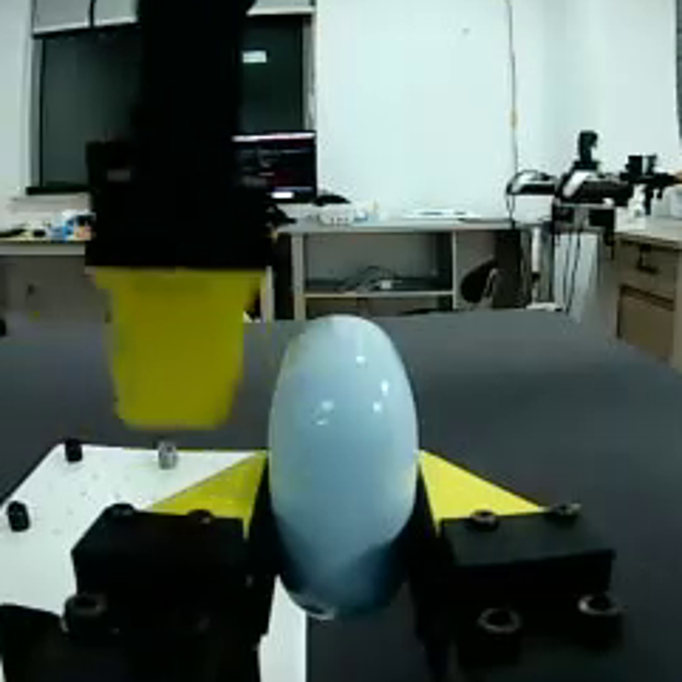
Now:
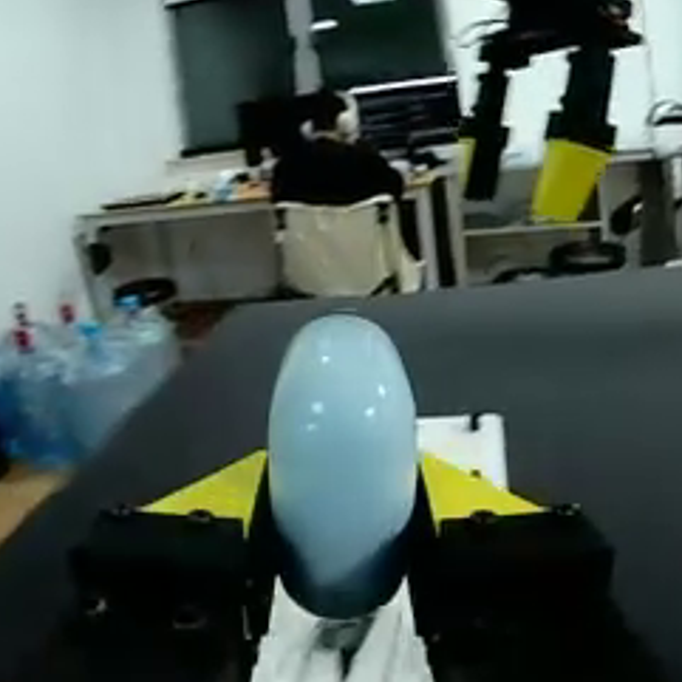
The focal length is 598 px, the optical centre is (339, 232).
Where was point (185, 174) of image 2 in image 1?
[27, 211]
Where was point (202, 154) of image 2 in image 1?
[47, 193]
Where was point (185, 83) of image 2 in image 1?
[40, 118]
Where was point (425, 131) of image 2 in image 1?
[276, 189]
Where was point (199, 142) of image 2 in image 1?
[46, 181]
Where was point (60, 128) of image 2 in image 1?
out of view
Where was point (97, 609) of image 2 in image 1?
on the gripper
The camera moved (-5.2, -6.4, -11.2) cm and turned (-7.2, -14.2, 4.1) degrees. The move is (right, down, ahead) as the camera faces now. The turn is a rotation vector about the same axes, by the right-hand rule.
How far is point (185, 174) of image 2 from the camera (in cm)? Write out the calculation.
In image 1: (27, 211)
Lens distortion: too large to triangulate
Depth by eye ≈ 331.4 cm
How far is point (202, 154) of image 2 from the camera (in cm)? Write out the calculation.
In image 1: (47, 193)
Lens distortion: too large to triangulate
Depth by eye ≈ 327.1 cm
